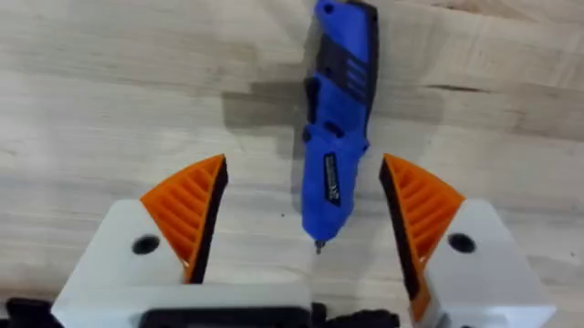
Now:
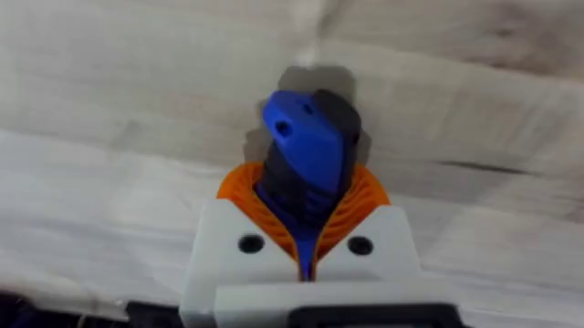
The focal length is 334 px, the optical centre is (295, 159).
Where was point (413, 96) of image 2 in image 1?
[402, 32]
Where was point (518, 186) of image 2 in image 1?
[478, 103]
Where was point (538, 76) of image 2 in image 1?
[473, 14]
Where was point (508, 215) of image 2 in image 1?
[476, 132]
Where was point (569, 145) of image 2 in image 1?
[502, 64]
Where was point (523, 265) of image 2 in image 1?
[496, 185]
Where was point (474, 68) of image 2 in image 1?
[436, 10]
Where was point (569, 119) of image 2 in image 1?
[497, 44]
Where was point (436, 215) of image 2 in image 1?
[427, 137]
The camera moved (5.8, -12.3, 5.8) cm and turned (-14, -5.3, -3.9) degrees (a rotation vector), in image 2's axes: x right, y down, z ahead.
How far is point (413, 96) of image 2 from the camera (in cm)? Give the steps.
Same point in image 1: (402, 32)
Lens distortion: small
Corrected for the turn = (402, 32) rotated by (14, 5.3, 3.9) degrees = (468, -70)
Parallax in y = -70 − 96 = -166 px
Pixels from centre = -70 − 159 = -229 px
Depth = (focal length × move down − pixels from centre × move ahead) / parallax = (334 × (-12.3) − (-229) × 5.8) / (-166) = (-4108.2 − (-1328.2)) / (-166) = -2780 / (-166) = 16.7 cm
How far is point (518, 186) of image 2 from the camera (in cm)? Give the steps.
Same point in image 1: (478, 103)
Lens distortion: small
Corrected for the turn = (478, 103) rotated by (14, 5.3, 3.9) degrees = (543, 23)
Parallax in y = 23 − 186 = -163 px
Pixels from centre = 23 − 159 = -136 px
Depth = (focal length × move down − pixels from centre × move ahead) / parallax = (334 × (-12.3) − (-136) × 5.8) / (-163) = (-4108.2 − (-788.8)) / (-163) = -3319.4 / (-163) = 20.4 cm
